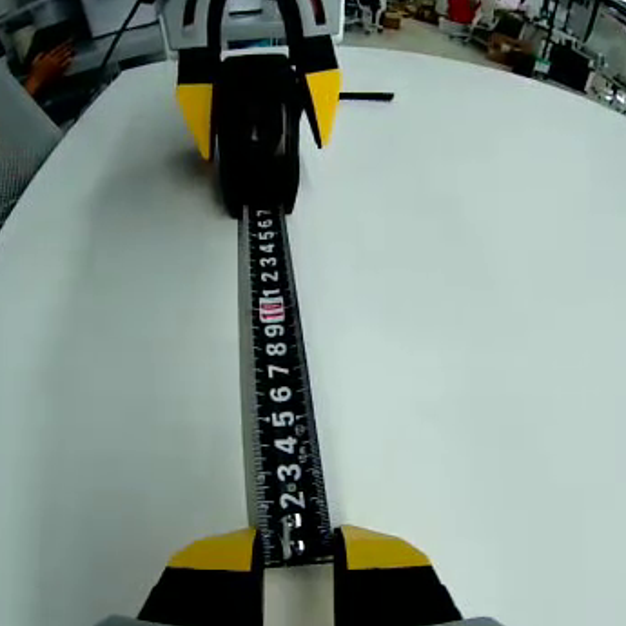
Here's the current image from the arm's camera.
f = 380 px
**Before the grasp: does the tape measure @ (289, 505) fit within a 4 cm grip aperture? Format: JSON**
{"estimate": true}

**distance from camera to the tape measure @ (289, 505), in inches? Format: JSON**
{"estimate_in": 4.7}

